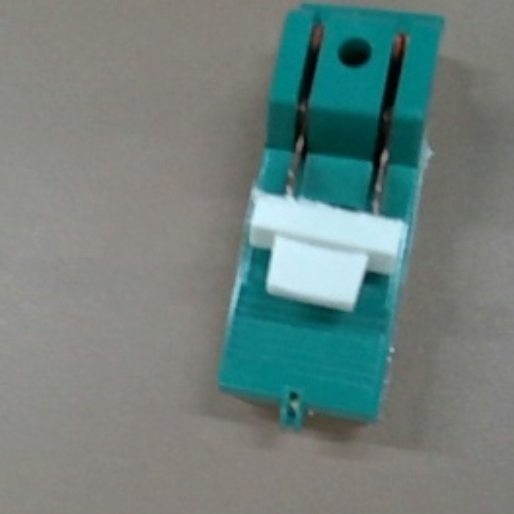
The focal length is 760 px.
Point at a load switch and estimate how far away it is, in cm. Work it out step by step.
Position in the image: (310, 349)
Endpoints: (292, 427), (370, 8)
Apparent size = sqrt((370 - 292)**2 + (427 - 8)**2) = 426 px
True size ~ 11.3 cm
Distance = focal length * true size / apparent size = 760 * 11.3 / 426 = 20.2 cm
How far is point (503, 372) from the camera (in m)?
0.217
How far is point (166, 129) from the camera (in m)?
0.252
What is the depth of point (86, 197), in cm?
25.1
